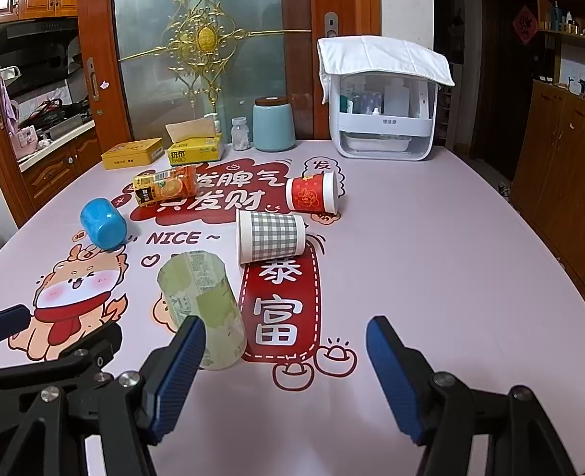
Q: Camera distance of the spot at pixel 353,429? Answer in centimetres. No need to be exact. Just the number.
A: 21
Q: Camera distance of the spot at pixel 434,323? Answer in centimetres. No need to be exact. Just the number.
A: 30
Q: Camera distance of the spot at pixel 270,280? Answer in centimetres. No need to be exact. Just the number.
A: 36
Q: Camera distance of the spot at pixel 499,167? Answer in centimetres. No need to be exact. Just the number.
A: 244
